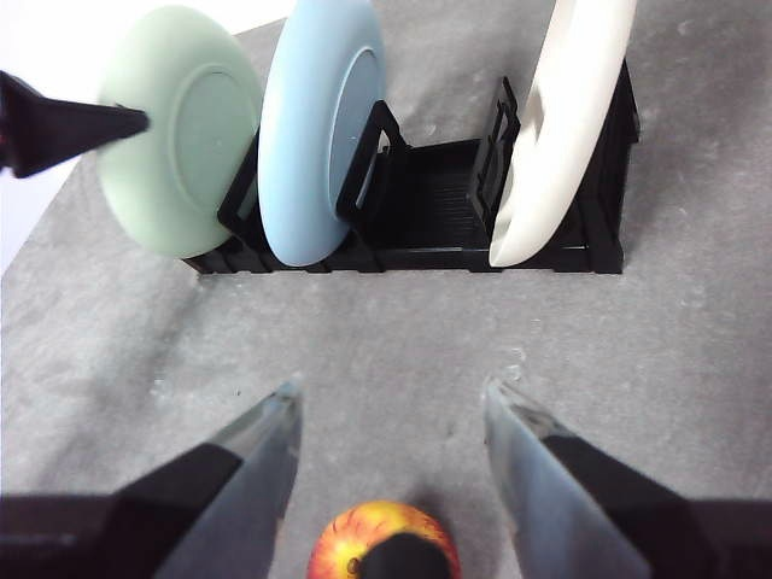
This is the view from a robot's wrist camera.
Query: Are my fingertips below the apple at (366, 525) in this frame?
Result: no
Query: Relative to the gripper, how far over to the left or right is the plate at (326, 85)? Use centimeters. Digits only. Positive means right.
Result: -4.0
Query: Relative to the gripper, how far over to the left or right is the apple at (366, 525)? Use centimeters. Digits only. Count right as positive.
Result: -1.4
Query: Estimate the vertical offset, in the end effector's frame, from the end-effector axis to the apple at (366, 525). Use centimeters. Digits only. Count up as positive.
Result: -13.4
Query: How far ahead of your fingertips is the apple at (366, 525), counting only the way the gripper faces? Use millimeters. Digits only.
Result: 93
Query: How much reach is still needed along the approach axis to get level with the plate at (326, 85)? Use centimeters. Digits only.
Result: 22.9
